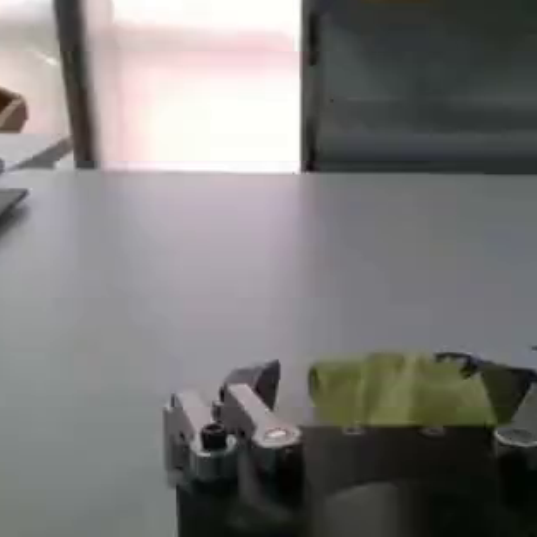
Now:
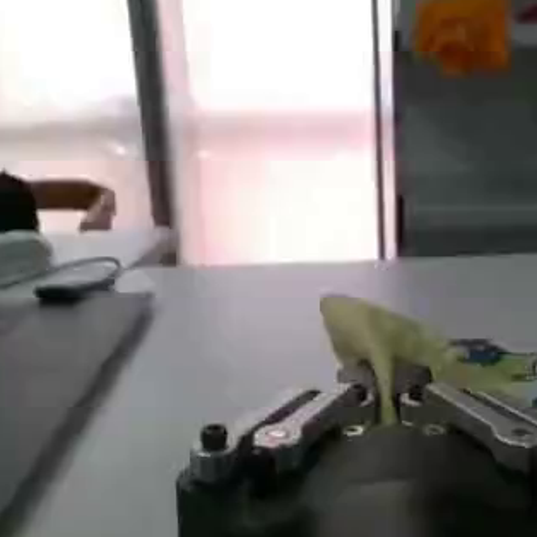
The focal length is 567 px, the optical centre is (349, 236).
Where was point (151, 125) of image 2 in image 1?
[67, 33]
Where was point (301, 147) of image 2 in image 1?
[226, 66]
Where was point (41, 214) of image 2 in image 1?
out of view
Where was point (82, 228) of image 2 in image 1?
out of view
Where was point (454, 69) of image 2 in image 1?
out of view
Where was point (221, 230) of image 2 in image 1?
[142, 147]
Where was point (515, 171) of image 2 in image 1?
[436, 103]
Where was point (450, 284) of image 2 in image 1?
[325, 197]
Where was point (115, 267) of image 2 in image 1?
out of view
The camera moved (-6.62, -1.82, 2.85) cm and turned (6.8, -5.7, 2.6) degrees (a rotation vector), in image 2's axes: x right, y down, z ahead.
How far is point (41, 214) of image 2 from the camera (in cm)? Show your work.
Same point in image 1: out of view, so can't triangulate
Estimated depth ≈ 173.0 cm
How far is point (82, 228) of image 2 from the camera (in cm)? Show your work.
Same point in image 1: out of view, so can't triangulate
Estimated depth ≈ 127.0 cm
